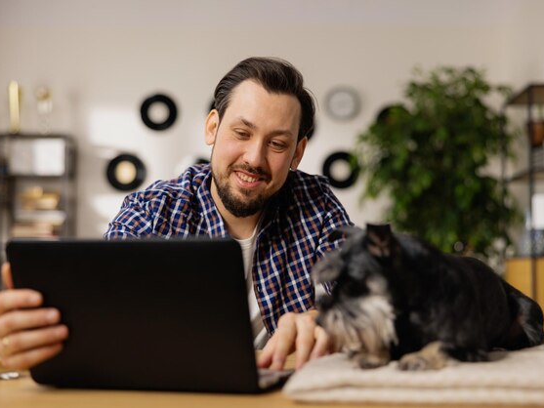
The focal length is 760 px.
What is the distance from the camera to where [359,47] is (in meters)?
6.62

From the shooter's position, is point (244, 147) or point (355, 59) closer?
point (244, 147)

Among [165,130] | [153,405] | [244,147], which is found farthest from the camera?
[165,130]

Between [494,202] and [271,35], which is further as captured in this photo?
[271,35]

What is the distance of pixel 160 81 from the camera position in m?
6.65

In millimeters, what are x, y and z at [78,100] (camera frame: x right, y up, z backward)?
(-1698, 914, -6652)

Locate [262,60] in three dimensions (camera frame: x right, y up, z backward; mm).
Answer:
(-26, 386, -2024)

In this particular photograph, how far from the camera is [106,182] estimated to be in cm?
663

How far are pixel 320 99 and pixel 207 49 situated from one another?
3.58 feet

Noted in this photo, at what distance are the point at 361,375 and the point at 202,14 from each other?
20.0 ft

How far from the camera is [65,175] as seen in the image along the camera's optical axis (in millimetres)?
6391

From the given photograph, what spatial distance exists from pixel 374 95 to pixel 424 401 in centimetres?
593

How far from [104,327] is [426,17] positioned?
239 inches

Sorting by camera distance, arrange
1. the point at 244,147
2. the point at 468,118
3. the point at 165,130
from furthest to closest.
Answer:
the point at 165,130 → the point at 468,118 → the point at 244,147

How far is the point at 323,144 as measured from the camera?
6601 mm

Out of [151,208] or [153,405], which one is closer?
[153,405]

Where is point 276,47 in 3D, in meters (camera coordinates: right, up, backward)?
(0.04, 1.38, -6.63)

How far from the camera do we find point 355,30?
6.63 metres

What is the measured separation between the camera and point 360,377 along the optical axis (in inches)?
33.0

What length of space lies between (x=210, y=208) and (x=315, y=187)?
31cm

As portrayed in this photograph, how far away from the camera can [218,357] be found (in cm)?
91

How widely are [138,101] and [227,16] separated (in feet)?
3.53

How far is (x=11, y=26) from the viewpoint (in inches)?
263
